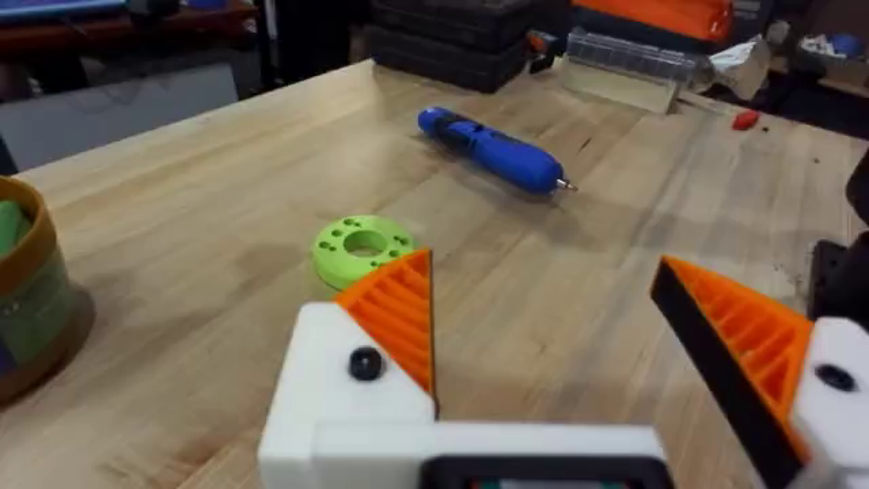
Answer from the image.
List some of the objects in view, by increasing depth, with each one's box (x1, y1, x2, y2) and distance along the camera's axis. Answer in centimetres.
- black plastic part: [348, 346, 384, 382], 11.2 cm
- orange and green container: [0, 178, 92, 403], 30.1 cm
- black plastic part: [808, 232, 869, 331], 41.9 cm
- green plastic ring: [312, 216, 415, 289], 44.0 cm
- blue electric screwdriver: [418, 107, 577, 194], 53.7 cm
- small red object: [732, 110, 760, 130], 76.2 cm
- black plastic part: [367, 26, 528, 92], 76.7 cm
- black plastic part: [573, 7, 720, 54], 77.9 cm
- black plastic part: [530, 56, 554, 75], 89.0 cm

